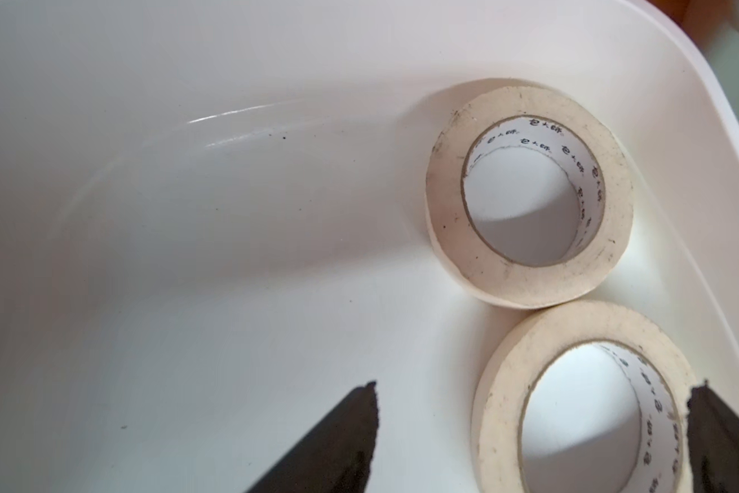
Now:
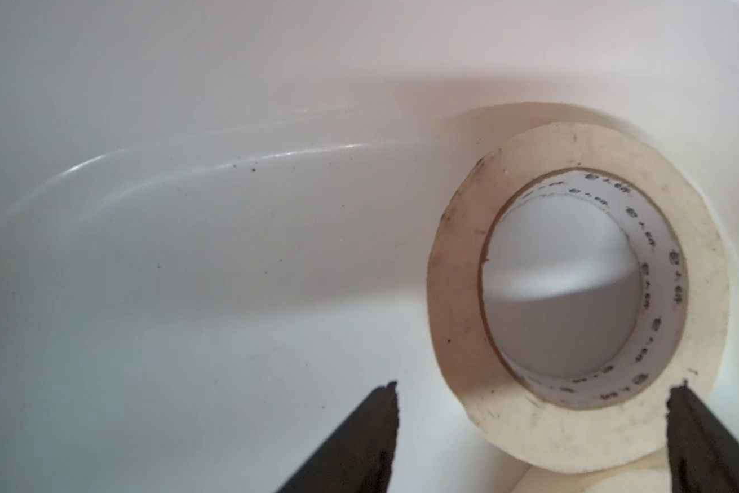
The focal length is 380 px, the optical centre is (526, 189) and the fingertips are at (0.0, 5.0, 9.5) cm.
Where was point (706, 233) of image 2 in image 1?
[614, 154]
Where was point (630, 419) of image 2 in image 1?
[571, 271]
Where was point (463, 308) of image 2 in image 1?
[452, 206]
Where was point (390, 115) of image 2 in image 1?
[383, 93]
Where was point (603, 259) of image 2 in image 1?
[551, 189]
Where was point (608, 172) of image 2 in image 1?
[545, 117]
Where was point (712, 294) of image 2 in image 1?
[621, 192]
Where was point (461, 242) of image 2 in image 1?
[447, 164]
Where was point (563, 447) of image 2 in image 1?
[527, 290]
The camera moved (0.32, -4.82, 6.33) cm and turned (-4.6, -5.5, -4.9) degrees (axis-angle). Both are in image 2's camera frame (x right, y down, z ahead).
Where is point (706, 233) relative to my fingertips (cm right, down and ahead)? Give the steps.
In image 1: (614, 154)
Lens distortion: small
Corrected for the turn = (614, 154) rotated by (4.6, 5.5, 4.9) degrees = (659, 131)
Shift in y = 131 - 233 = -102 px
Pixels from centre = 131 - 189 = -58 px
Depth = (focal length · move down - pixels from centre · move ahead) / shift = (380 · (-4.82) - (-58) · 6.33) / (-102) = (-1831.6 - (-367.14)) / (-102) = -1464.46 / (-102) = 14.4 cm
Right of the camera ≈ 6.8 cm
Down from the camera ≈ 1.5 cm
From the fingertips = (right, down, depth) - fingertips = (6.8, 1.5, 14.4) - (0.0, 5.0, 9.5) = (6.8, -3.5, 4.9) cm
Between the fingers? no
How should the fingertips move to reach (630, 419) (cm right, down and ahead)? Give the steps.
In image 1: (571, 271)
Lens distortion: small
Corrected for the turn = (571, 271) rotated by (4.6, 5.5, 4.9) degrees = (602, 246)
Shift in y = 246 - 419 = -173 px
Pixels from centre = 246 - 189 = 57 px
Depth = (focal length · move down - pixels from centre · move ahead) / shift = (380 · (-4.82) - 57 · 6.33) / (-173) = (-1831.6 - 360.81) / (-173) = -2192.41 / (-173) = 12.7 cm
Right of the camera ≈ 3.5 cm
Down from the camera ≈ 7.2 cm
From the fingertips = (right, down, depth) - fingertips = (3.5, 7.2, 12.7) - (0.0, 5.0, 9.5) = (3.5, 2.2, 3.2) cm
Between the fingers? no
